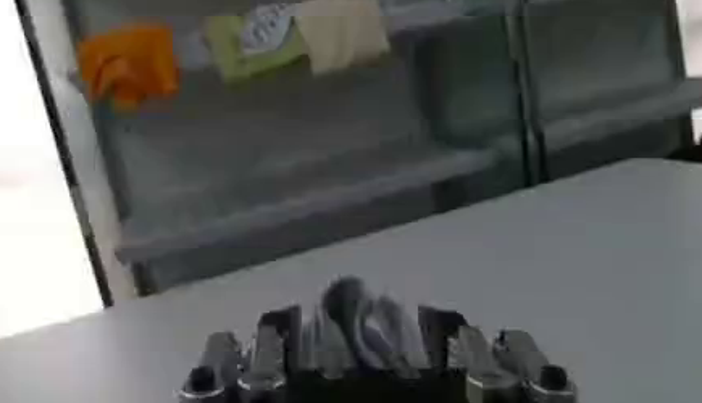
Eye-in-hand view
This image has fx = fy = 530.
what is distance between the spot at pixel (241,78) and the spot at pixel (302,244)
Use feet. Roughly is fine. 2 ft
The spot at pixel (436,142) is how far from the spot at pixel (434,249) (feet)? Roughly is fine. 3 ft
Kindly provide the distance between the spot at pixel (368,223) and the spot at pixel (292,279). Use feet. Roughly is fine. 3 ft
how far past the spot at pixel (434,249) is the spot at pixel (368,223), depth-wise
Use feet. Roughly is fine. 3 ft
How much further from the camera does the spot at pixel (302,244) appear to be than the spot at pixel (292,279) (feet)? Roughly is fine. 3 ft
